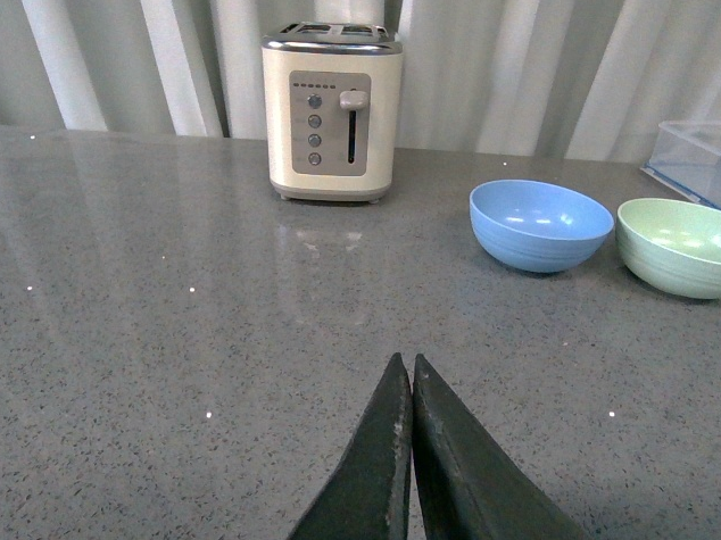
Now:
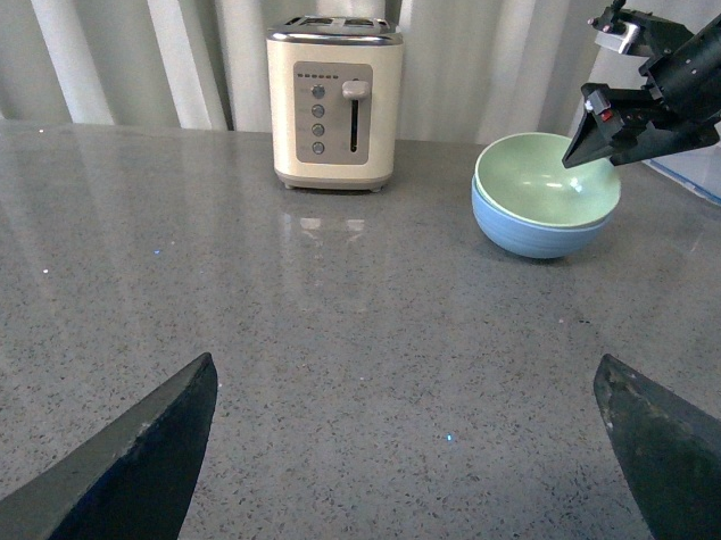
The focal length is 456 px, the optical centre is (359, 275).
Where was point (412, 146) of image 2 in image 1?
[411, 154]
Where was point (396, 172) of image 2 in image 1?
[394, 182]
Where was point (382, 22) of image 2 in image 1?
[381, 29]
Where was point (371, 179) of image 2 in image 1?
[369, 190]
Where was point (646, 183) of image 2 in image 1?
[650, 194]
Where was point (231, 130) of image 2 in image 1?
[226, 137]
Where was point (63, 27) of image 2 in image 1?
[55, 32]
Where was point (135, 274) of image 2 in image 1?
[123, 292]
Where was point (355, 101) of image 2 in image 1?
[353, 112]
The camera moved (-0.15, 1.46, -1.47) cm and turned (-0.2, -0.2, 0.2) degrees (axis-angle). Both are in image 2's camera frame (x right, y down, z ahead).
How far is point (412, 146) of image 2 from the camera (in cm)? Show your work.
In image 1: (411, 154)
Lens distortion: small
Without the rotation = (411, 154) rotated by (0.2, 0.2, -0.2) degrees = (412, 152)
Shift in y = 152 - 146 = 6 px, too small to triangulate
Estimated depth ~ 75.8 cm
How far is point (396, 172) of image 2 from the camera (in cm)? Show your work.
In image 1: (394, 182)
Lens distortion: small
Without the rotation = (394, 182) rotated by (0.2, 0.2, -0.2) degrees = (395, 180)
Shift in y = 180 - 172 = 8 px, too small to triangulate
Estimated depth ~ 64.7 cm
